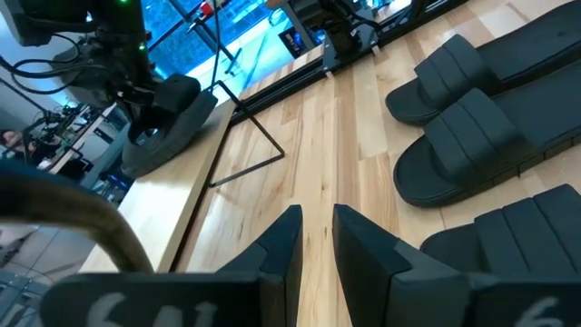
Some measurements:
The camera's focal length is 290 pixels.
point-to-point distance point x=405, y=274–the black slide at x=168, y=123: 43.2 cm
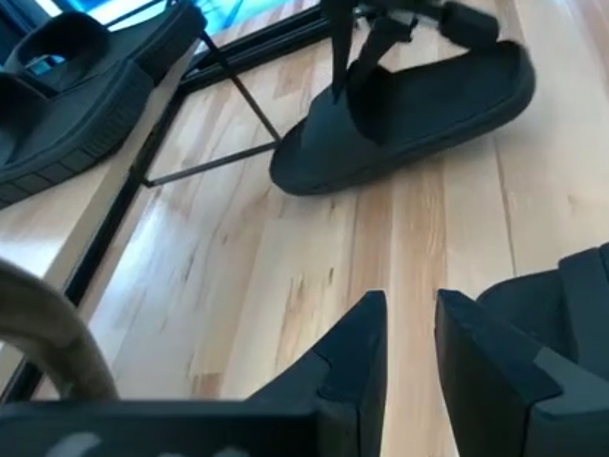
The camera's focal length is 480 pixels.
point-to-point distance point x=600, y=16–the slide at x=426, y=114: 22.0 cm
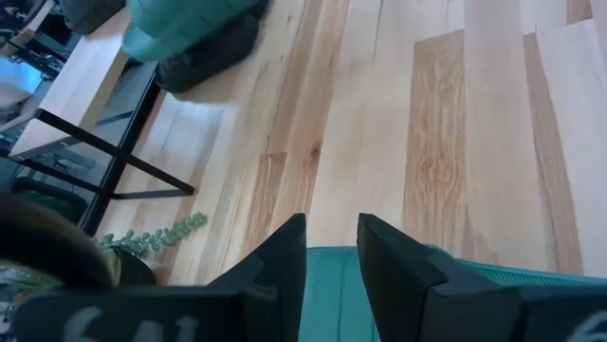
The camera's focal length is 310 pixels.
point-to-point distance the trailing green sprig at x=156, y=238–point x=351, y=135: 26.4 cm
